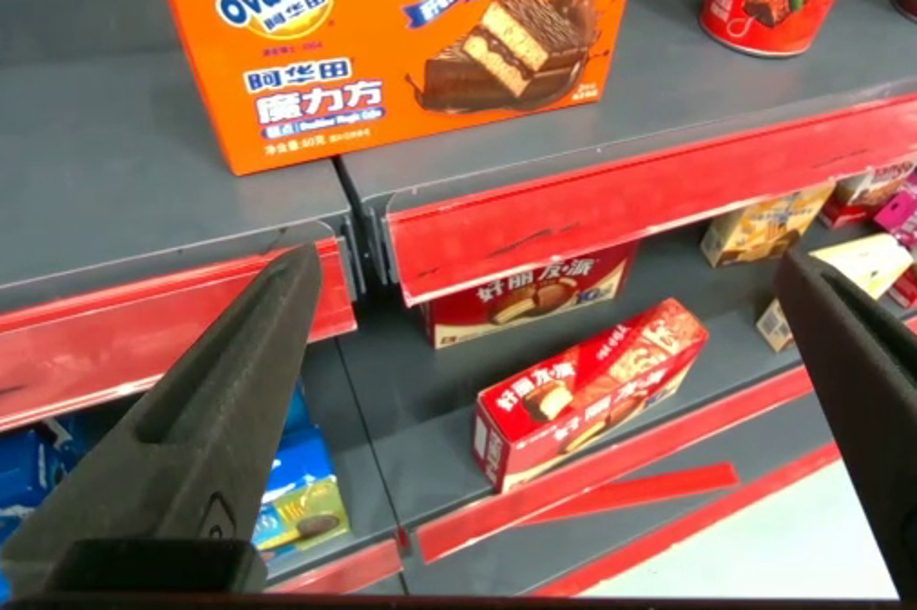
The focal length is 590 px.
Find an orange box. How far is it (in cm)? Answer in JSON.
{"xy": [395, 49], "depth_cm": 23.0}
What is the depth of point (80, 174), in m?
0.235
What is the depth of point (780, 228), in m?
0.801
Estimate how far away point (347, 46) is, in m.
0.222
